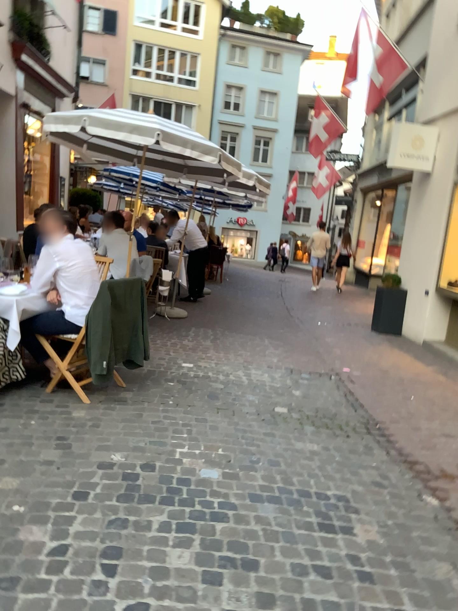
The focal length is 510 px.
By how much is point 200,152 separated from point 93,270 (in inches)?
58.1

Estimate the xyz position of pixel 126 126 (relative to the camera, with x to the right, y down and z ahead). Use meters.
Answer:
(-0.85, -1.44, 4.26)

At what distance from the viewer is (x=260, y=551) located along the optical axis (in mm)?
2174

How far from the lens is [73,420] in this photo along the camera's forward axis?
3248 millimetres

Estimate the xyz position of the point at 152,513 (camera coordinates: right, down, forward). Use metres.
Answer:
(-0.35, 0.98, 2.33)

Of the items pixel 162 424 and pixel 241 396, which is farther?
pixel 241 396

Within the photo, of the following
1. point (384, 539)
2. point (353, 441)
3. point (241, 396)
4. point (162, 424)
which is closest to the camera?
point (384, 539)

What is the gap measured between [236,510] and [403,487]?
114cm

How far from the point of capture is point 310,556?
219 centimetres

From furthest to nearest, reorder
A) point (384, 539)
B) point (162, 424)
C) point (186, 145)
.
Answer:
point (186, 145) > point (162, 424) > point (384, 539)

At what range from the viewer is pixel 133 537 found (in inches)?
84.5

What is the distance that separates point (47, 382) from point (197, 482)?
1.65m

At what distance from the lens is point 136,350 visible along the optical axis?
4.03 meters

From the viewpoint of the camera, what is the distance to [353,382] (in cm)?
498

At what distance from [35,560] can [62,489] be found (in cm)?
50

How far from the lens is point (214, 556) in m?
2.10

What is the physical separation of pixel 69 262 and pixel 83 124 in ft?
4.53

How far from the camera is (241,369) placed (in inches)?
191

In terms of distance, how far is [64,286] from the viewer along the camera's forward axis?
3723 mm

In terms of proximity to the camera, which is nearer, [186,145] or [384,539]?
[384,539]

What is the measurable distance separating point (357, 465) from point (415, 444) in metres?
0.70

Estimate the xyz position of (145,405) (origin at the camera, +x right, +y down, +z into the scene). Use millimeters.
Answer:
(-586, 759, 3619)
